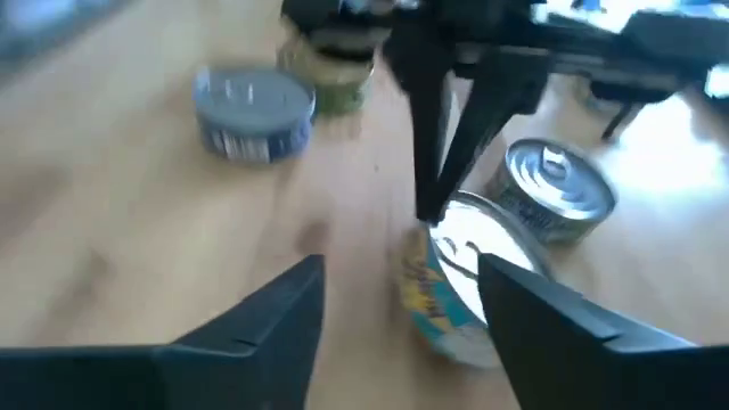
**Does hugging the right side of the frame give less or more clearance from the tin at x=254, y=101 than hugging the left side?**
More

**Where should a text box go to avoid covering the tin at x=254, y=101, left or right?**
Right

